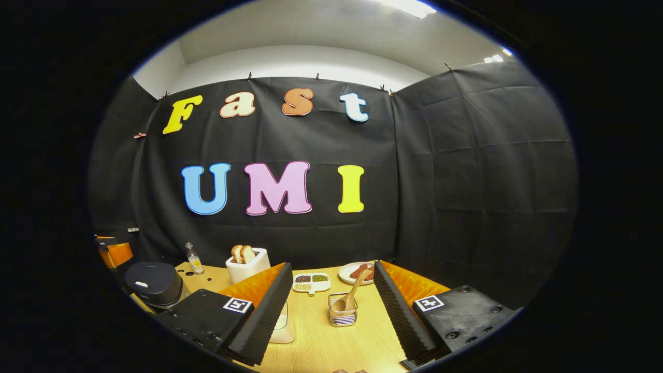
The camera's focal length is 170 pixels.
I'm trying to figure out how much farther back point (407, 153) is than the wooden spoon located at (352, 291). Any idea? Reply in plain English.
Approximately 717 mm.

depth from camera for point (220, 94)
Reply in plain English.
About 771 mm.

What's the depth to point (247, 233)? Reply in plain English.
It's roughly 811 mm from the lens.

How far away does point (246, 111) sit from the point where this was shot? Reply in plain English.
Looks like 830 mm.

